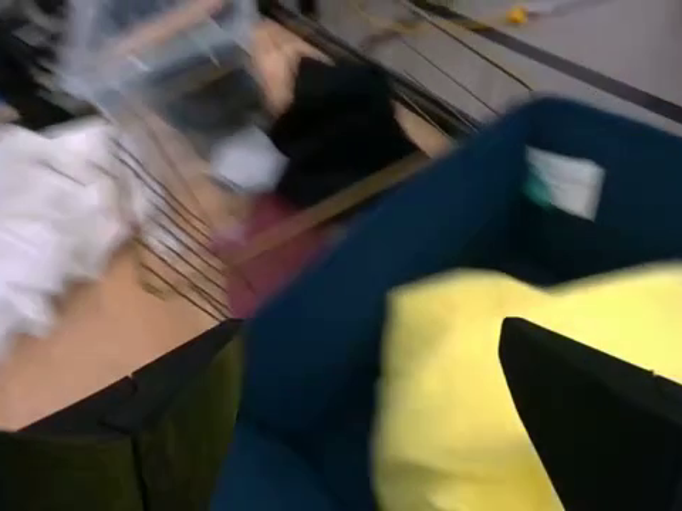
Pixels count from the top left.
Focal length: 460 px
Q: So how far away from us is pixel [375, 322] in this picture?
A: roughly 30.5cm
Q: i need the depth for pixel [554, 356]
A: roughly 8.5cm
Q: Estimate the distance that separates pixel [390, 291] and pixel [422, 227].
A: roughly 4.6cm
Q: Is pixel [296, 315] farther from the camera than pixel [365, 330]?
A: no
Q: For this image, determine the depth of pixel [422, 227].
A: roughly 29.2cm
Q: What's the camera-distance offset of pixel [390, 291] beyond pixel [611, 386]?
A: roughly 22.8cm
Q: Please determine how far apart pixel [375, 322] and pixel [296, 315] are.
A: roughly 6.8cm
